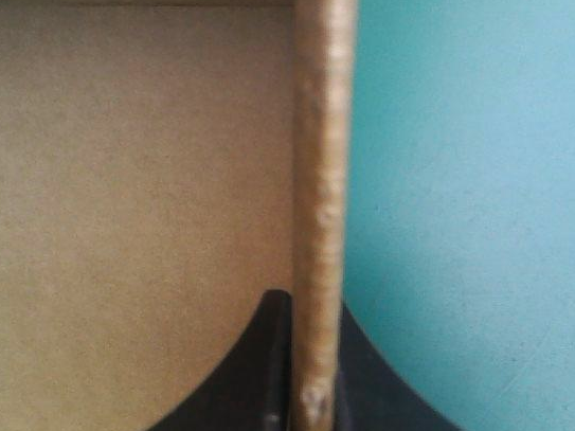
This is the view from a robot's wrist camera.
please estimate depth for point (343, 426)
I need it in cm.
7.2 centimetres
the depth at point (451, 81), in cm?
33.9 centimetres
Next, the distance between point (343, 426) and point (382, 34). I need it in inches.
13.2 inches
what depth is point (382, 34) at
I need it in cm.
36.2 centimetres
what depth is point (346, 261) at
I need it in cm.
32.5 centimetres
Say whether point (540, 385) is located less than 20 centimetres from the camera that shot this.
no
